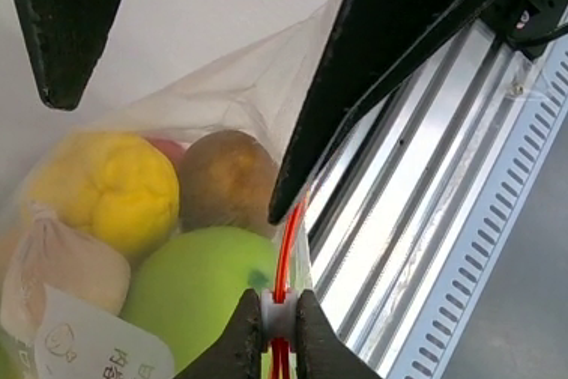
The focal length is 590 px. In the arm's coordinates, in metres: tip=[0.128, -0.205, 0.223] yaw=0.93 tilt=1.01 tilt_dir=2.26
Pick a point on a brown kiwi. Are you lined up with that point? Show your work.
Brown kiwi: pixel (224, 178)
Where the gripper would land if it went straight down: (210, 295)
Offset right in the image ≈ 0.015 m
Offset up in the image ≈ 0.051 m
Image right, in the arm's axes = (cos(yaw), sin(yaw)) = (cos(0.93), sin(0.93)) = (0.598, 0.802)
Image up, in the arm's axes = (-sin(yaw), cos(yaw)) = (-0.802, 0.598)
Move = offset right * image right + offset up * image up = 0.015 * (0.598, 0.802) + 0.051 * (-0.802, 0.598) = (-0.032, 0.043) m
Target = tip + move = (0.128, -0.205) + (-0.032, 0.043) = (0.096, -0.162) m
Distance to move = sqrt((-0.032)^2 + 0.043^2) = 0.054 m
Lined up (within 0.02 m)? 0.054 >= 0.02, so no
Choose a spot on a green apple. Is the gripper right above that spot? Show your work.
Green apple: pixel (197, 291)
Where the gripper would land if it went straight down: (210, 295)
Offset right in the image ≈ -0.004 m
Offset up in the image ≈ 0.002 m
Image right, in the arm's axes = (cos(yaw), sin(yaw)) = (cos(0.93), sin(0.93)) = (0.598, 0.802)
Image up, in the arm's axes = (-sin(yaw), cos(yaw)) = (-0.802, 0.598)
Move = offset right * image right + offset up * image up = -0.004 * (0.598, 0.802) + 0.002 * (-0.802, 0.598) = (-0.004, -0.002) m
Target = tip + move = (0.128, -0.205) + (-0.004, -0.002) = (0.124, -0.207) m
Distance to move = sqrt((-0.004)^2 + (-0.002)^2) = 0.004 m
Lined up (within 0.02 m)? 0.004 < 0.02, so yes
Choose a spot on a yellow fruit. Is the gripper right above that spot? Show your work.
Yellow fruit: pixel (107, 190)
Where the gripper would land if it went straight down: (210, 295)
Offset right in the image ≈ -0.036 m
Offset up in the image ≈ 0.043 m
Image right, in the arm's axes = (cos(yaw), sin(yaw)) = (cos(0.93), sin(0.93)) = (0.598, 0.802)
Image up, in the arm's axes = (-sin(yaw), cos(yaw)) = (-0.802, 0.598)
Move = offset right * image right + offset up * image up = -0.036 * (0.598, 0.802) + 0.043 * (-0.802, 0.598) = (-0.056, -0.003) m
Target = tip + move = (0.128, -0.205) + (-0.056, -0.003) = (0.072, -0.208) m
Distance to move = sqrt((-0.056)^2 + (-0.003)^2) = 0.056 m
Lined up (within 0.02 m)? 0.056 >= 0.02, so no
